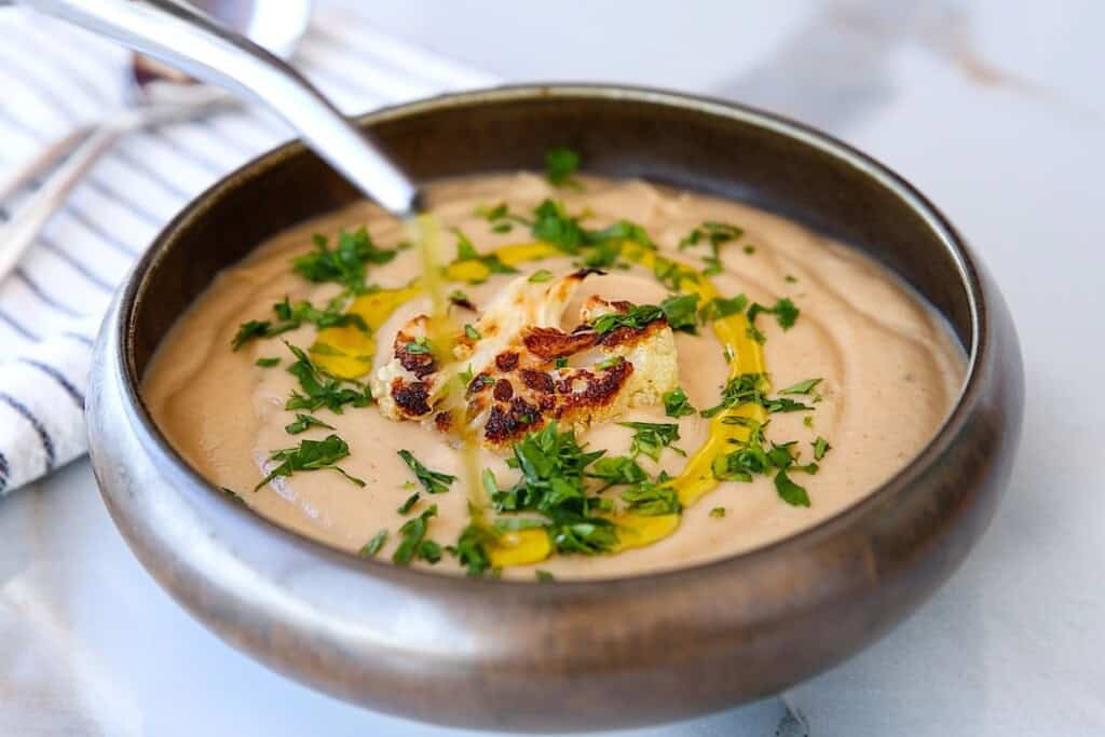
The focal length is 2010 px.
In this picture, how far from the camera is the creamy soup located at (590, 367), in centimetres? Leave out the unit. 34.5
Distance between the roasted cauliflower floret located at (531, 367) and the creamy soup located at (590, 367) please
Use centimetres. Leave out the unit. 1.1
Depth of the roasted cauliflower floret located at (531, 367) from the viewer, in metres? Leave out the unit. 0.341
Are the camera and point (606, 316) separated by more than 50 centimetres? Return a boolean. False
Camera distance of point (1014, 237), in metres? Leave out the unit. 0.440
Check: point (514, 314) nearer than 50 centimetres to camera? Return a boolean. True
